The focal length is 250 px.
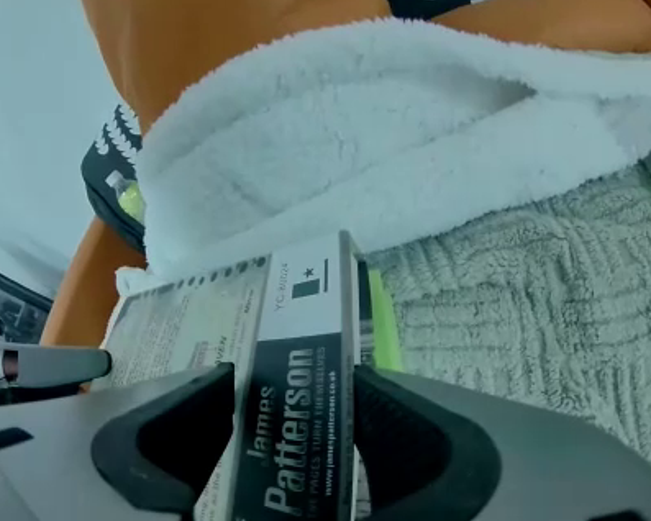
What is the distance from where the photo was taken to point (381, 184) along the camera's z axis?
16.7 cm

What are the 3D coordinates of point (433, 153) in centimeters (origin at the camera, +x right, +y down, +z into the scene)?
(7.8, -7.5, 16.1)

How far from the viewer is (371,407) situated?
0.080 metres

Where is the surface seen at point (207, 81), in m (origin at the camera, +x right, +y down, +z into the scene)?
(-0.080, -0.126, 0.135)

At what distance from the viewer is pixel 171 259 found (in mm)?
285

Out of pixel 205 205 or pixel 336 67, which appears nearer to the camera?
pixel 336 67

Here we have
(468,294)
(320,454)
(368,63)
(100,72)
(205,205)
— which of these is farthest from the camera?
(100,72)

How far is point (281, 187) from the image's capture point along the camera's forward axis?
0.606 feet

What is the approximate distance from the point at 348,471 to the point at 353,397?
27 mm

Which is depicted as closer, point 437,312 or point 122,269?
point 437,312

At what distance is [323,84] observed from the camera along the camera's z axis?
0.142 meters

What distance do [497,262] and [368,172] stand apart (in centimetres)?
11.5

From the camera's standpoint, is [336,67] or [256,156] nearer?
[336,67]

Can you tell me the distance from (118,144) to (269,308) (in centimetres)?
54.5

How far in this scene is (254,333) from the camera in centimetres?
10.7

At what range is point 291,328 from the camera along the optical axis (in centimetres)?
10.2

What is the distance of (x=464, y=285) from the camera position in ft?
0.566

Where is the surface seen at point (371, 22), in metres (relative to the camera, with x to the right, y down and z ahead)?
(0.033, -0.147, 0.116)

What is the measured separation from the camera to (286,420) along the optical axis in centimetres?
8.9

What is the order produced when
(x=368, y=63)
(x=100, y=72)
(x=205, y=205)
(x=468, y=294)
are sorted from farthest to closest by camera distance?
(x=100, y=72) → (x=205, y=205) → (x=468, y=294) → (x=368, y=63)

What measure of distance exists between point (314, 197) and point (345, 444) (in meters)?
0.154

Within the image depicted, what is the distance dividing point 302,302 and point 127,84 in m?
0.291

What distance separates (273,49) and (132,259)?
2.096ft
